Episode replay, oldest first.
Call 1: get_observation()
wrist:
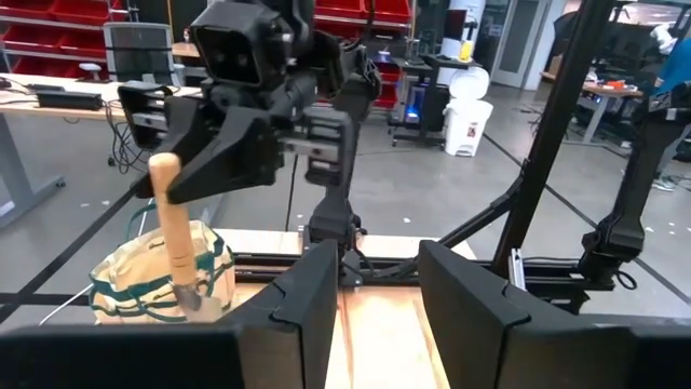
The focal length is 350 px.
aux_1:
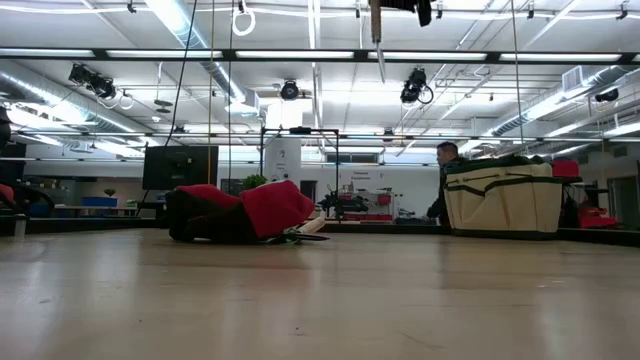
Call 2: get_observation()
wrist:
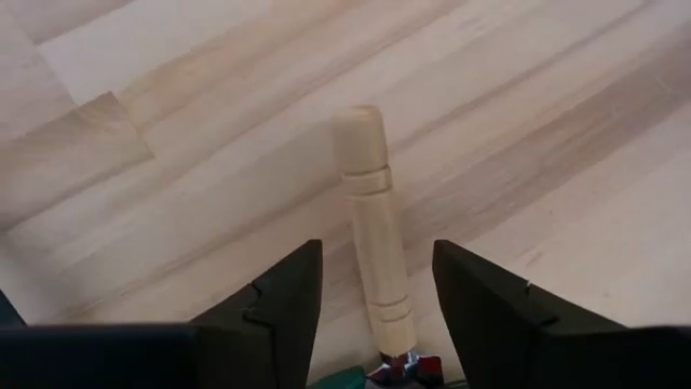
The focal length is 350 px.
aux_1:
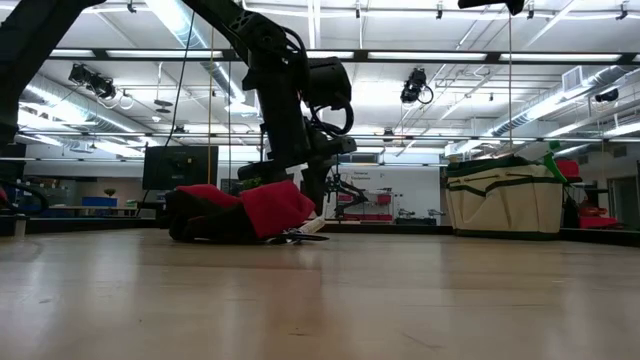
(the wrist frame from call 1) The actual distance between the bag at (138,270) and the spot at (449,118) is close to 3.67 m.
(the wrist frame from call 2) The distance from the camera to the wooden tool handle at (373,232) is 0.12 m.
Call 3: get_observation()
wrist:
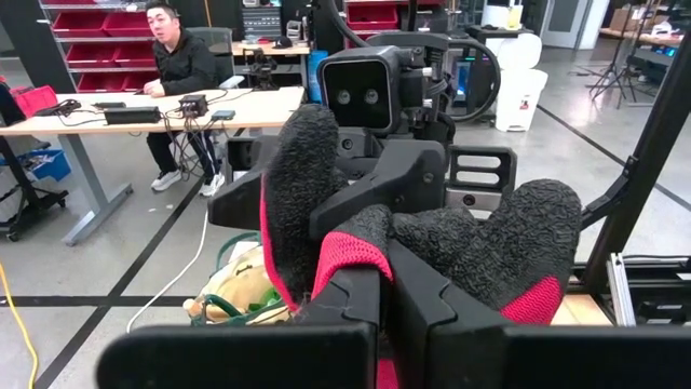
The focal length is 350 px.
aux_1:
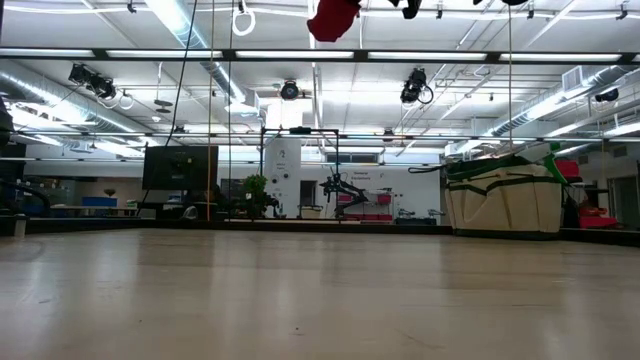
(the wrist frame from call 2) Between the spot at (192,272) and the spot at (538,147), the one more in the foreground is the spot at (192,272).
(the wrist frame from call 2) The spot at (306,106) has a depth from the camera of 0.13 m.
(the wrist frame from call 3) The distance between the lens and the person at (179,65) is 2.30 m.
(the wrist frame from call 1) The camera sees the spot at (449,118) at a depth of 3.79 m.
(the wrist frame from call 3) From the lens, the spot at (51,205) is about 2.54 m away.
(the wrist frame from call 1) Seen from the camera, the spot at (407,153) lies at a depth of 3.90 m.
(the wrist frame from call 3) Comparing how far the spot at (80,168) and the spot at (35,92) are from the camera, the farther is the spot at (80,168).
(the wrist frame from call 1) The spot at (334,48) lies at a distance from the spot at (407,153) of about 3.64 m.
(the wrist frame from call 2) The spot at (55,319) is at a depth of 0.13 m.
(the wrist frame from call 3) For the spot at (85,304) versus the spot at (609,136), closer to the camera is the spot at (85,304).
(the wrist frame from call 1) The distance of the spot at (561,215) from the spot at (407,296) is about 2.75 m.
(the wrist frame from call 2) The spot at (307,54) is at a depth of 0.13 m.
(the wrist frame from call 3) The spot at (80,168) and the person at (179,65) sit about 0.97 m from each other.
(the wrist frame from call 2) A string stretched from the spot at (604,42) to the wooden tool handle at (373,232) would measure 0.14 m.
